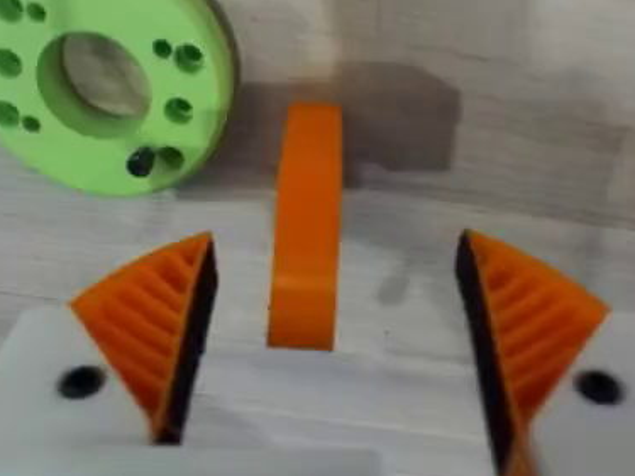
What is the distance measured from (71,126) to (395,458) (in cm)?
24.9

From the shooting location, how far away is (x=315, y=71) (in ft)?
0.746

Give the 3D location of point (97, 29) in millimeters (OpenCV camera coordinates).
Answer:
(-72, -68, 201)

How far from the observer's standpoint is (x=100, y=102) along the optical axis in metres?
0.232

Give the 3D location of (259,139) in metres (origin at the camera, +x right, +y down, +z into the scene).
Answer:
(-0.023, -0.039, 0.243)

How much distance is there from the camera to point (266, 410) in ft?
1.089

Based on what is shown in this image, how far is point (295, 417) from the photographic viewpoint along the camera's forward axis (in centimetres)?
33.5

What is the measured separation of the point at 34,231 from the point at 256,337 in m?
0.111

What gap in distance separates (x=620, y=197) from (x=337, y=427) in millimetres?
186

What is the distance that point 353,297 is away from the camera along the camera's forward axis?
0.287 metres

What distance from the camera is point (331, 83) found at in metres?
0.230

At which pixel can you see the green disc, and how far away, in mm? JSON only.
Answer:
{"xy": [99, 87], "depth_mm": 229}

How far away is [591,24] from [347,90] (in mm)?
89

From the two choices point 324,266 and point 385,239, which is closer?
point 324,266

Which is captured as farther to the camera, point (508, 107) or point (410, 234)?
point (410, 234)

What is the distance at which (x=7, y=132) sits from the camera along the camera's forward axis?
22.2cm

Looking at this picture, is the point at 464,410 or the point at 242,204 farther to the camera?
the point at 464,410

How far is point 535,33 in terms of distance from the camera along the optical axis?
0.716 feet
